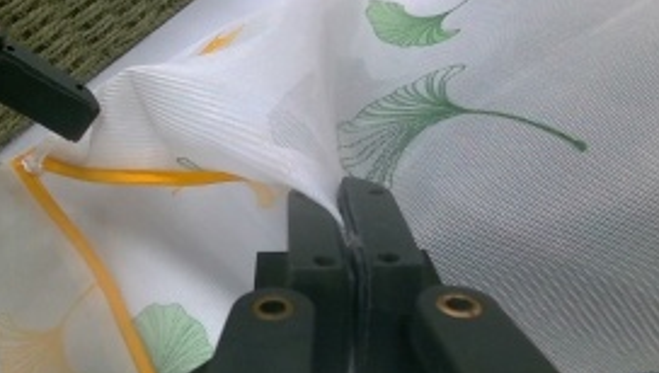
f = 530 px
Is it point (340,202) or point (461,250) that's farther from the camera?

It would be point (461,250).

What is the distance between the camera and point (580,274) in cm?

20.4cm, roughly.

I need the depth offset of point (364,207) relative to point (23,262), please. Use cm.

Approximately -15.6cm.

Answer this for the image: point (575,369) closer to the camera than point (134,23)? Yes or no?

Yes.

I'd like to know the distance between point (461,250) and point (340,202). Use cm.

Estimated: 11.8cm.

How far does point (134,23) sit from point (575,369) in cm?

Close to 29.6cm.

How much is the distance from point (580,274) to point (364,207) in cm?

Best guess: 14.1cm.

